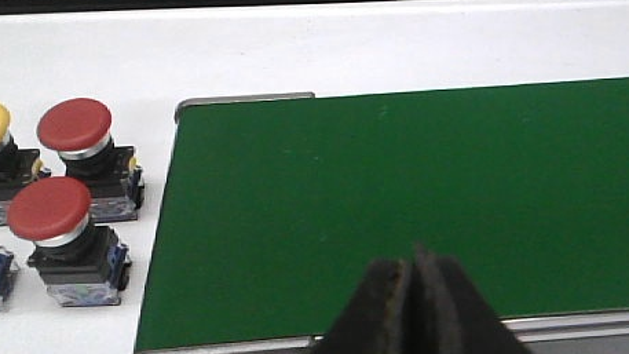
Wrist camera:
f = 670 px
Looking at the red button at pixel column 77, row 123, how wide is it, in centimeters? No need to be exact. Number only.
4

